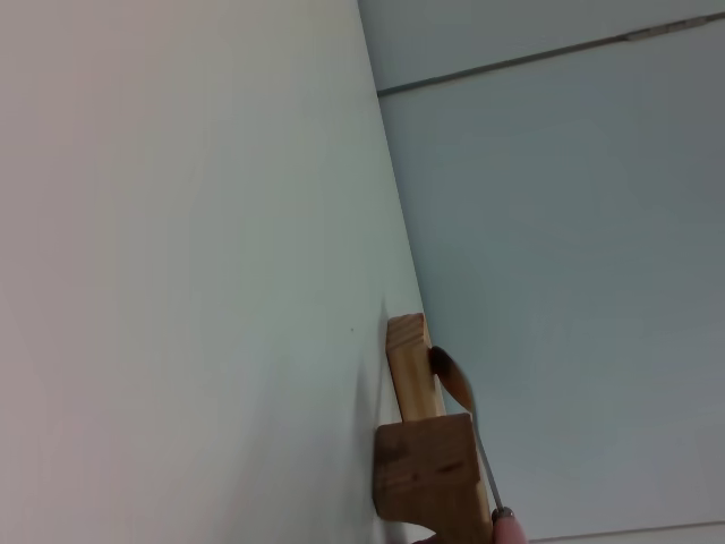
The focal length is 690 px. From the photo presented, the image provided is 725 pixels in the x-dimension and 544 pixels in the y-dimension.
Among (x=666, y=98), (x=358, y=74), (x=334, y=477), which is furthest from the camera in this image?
(x=666, y=98)

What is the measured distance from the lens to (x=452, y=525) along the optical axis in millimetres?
193

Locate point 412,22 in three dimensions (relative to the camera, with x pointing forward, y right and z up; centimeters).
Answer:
(52.2, 4.4, 19.0)

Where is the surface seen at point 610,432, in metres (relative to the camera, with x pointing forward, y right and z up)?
(0.590, 0.216, -0.134)

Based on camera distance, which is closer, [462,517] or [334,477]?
[334,477]

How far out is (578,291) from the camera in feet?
1.85

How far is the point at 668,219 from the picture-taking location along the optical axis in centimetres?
53.9

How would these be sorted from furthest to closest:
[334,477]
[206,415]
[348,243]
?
[348,243], [334,477], [206,415]

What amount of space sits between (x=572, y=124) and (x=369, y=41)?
0.547 ft

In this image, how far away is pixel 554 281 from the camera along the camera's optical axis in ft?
1.85

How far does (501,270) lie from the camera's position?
0.57 metres

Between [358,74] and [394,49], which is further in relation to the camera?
[394,49]

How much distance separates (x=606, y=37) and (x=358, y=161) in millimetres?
284

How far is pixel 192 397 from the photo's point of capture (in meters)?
0.10

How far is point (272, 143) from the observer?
0.17m

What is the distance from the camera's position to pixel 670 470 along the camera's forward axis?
1.944ft

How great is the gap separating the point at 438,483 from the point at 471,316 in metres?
0.40

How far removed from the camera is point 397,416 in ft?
0.93

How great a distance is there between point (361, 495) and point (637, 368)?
0.45m

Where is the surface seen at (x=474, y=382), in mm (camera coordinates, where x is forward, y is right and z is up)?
(596, 103, -93)

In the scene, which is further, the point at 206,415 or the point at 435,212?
the point at 435,212

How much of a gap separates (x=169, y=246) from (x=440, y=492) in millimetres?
122

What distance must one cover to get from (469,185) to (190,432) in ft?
1.58
